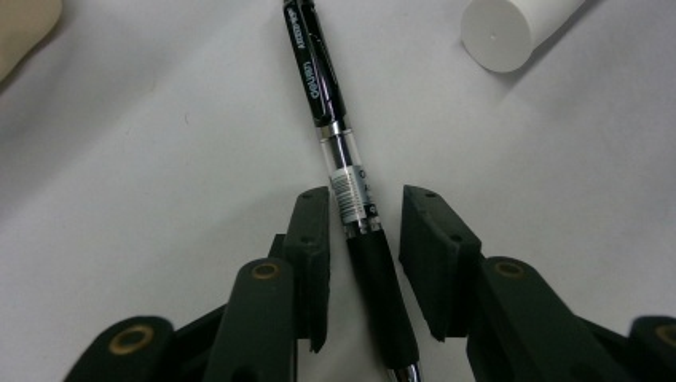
Is the spot at (526, 134) in excess of 30 cm from the lens? No.
how far past the spot at (209, 341) is the spot at (499, 142), depth-wise
Report lengths in centimetres. 6 cm.
Can you tell how far the spot at (367, 214) is from the camera, in centimetres? 10 cm.
From the viewpoint of this shot, is the spot at (641, 43) under 10 cm away? No.
